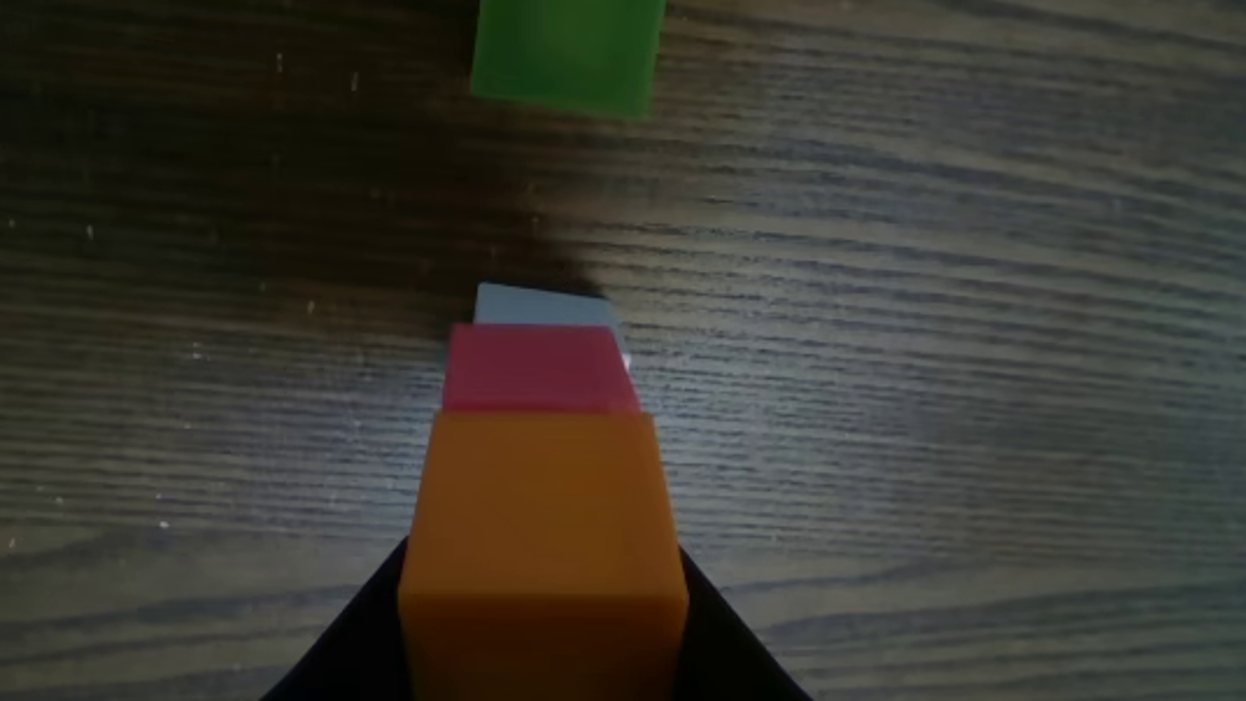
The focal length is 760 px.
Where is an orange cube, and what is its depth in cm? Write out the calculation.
Location: (543, 588)
Opposite edges: (404, 568), (681, 568)
Size in pixels = 681 − 404 = 277 px
Actual size ≈ 2.8 cm
Depth = focal length × actual size / size in pixels = 760 × 2.8 / 277 = 7.7 cm
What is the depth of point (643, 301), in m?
0.15
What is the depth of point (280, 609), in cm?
16.8
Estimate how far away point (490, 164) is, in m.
0.14
